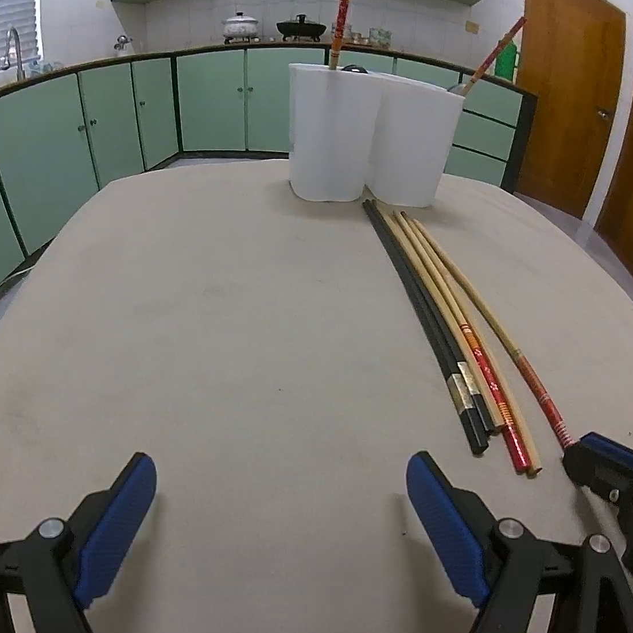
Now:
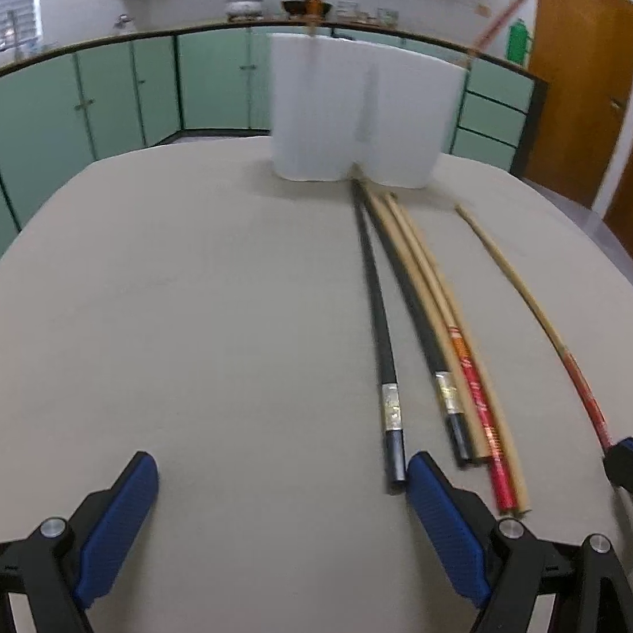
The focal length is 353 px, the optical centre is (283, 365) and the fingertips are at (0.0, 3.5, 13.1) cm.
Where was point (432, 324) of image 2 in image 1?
[446, 321]
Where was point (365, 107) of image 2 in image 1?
[376, 132]
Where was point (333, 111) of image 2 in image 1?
[349, 137]
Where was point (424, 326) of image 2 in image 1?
[436, 329]
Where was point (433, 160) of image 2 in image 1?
[437, 181]
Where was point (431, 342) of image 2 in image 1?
[442, 344]
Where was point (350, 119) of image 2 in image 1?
[364, 144]
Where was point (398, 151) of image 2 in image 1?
[406, 173]
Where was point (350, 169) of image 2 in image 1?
[363, 190]
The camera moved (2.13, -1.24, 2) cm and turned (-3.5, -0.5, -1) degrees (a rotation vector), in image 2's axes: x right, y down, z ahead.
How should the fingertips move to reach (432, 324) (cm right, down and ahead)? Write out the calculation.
In image 1: (446, 321)
Lens distortion: too large to triangulate
Estimated depth ≈ 14.9 cm
Right of the camera ≈ 6.7 cm
Down from the camera ≈ -1.8 cm
Offset = (right, down, depth) - fingertips = (6.7, -1.8, 14.9) - (0.0, 3.5, 13.1) = (6.7, -5.3, 1.8) cm
Between the fingers? no
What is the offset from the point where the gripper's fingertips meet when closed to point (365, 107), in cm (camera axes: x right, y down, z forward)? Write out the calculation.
In image 1: (376, 132)
Lens distortion: too large to triangulate
Estimated depth ≈ 20.3 cm
Right of the camera ≈ 6.0 cm
Down from the camera ≈ -18.9 cm
Offset = (right, down, depth) - fingertips = (6.0, -18.9, 20.3) - (0.0, 3.5, 13.1) = (6.0, -22.4, 7.2) cm
Between the fingers? no
